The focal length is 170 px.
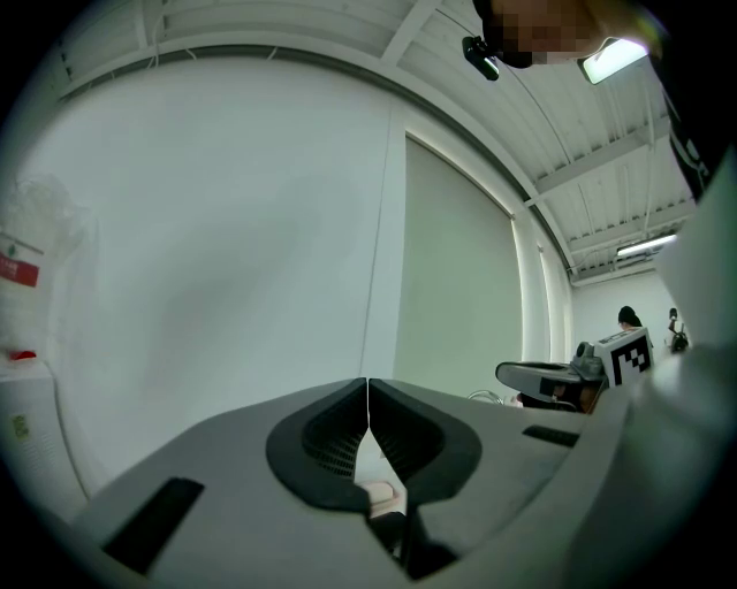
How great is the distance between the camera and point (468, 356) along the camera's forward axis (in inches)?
33.21

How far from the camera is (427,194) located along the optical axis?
91.9 centimetres

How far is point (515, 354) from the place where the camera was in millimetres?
1136

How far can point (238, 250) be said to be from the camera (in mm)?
337

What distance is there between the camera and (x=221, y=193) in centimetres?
33.1

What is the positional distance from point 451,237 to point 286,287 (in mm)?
939

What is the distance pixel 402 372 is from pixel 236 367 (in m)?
0.563

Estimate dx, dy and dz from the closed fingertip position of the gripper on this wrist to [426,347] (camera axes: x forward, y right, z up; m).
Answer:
(0.615, 0.245, -0.184)

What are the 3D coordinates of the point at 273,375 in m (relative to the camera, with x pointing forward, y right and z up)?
(0.327, -0.205, -0.176)

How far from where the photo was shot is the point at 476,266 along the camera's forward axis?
1.009 m

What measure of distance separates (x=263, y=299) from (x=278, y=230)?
172mm

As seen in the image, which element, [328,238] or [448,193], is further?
[448,193]

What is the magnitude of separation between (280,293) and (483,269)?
1193 millimetres

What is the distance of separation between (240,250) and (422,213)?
33.42 inches

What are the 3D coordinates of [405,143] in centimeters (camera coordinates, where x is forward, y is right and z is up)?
(96.0, 25.4, 104.3)

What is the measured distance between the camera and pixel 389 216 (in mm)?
532

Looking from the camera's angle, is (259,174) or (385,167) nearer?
(259,174)

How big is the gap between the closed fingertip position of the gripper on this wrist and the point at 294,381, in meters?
0.321

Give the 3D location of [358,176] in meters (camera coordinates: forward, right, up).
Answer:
(0.514, -0.034, 0.393)

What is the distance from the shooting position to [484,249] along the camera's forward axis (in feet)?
3.628

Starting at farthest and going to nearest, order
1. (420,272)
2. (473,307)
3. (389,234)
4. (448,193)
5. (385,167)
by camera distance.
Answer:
(448,193) > (473,307) > (420,272) > (385,167) > (389,234)

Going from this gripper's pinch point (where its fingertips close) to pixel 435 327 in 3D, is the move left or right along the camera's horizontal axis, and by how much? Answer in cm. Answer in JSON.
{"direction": "right", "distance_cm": 30.0}

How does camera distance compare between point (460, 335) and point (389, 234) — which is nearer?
point (389, 234)

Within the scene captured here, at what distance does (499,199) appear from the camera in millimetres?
1398

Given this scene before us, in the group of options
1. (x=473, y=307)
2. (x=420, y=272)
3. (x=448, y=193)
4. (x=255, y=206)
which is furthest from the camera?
(x=448, y=193)

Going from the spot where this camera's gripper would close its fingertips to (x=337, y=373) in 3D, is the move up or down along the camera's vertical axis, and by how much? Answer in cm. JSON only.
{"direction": "down", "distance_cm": 13.3}

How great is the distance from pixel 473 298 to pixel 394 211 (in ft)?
2.400
